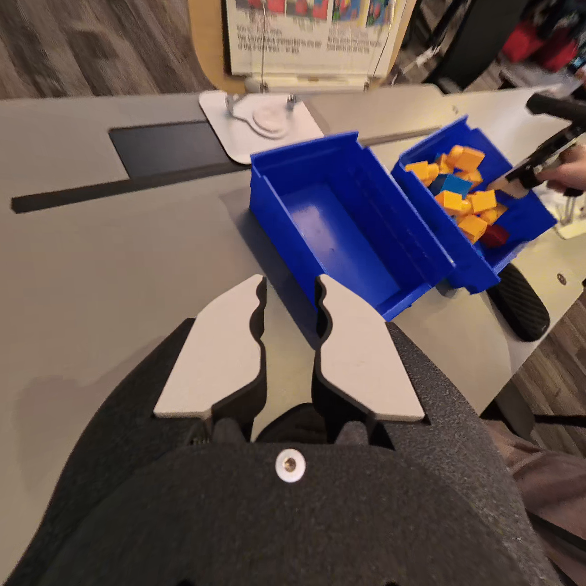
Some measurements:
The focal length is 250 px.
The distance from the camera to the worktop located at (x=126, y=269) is 0.325 meters.
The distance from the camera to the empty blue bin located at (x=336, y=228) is 0.466 meters.
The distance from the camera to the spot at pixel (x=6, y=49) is 1.132 meters.
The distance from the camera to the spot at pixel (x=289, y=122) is 0.511 meters.
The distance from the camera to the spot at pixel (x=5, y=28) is 1.166 meters.
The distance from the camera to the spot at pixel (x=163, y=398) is 0.065 meters.
